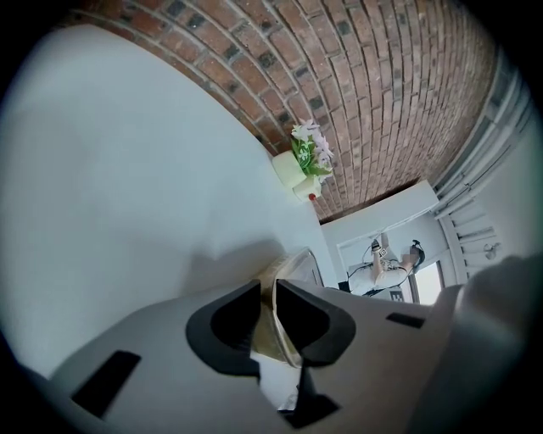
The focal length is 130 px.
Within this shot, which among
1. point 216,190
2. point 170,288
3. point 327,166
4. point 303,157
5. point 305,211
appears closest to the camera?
point 170,288

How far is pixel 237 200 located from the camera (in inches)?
7.65

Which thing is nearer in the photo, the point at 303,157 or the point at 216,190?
the point at 216,190

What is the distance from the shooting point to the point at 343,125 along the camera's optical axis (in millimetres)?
375

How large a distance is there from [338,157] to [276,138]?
1.069ft

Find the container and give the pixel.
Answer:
(294, 267)

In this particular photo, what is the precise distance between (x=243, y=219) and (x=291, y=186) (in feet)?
0.912

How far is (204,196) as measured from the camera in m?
0.144

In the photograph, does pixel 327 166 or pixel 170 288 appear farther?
pixel 327 166

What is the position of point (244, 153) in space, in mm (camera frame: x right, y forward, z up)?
(-57, 270, 148)

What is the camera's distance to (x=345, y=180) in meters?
0.697

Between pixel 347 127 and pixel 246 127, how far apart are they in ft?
1.233

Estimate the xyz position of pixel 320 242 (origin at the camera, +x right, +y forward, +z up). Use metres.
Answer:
(0.235, 0.567, -0.116)

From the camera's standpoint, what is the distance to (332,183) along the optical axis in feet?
2.338

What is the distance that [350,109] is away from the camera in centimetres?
31.8

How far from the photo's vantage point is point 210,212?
145mm

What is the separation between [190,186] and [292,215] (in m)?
0.293

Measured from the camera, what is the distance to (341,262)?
107.7cm
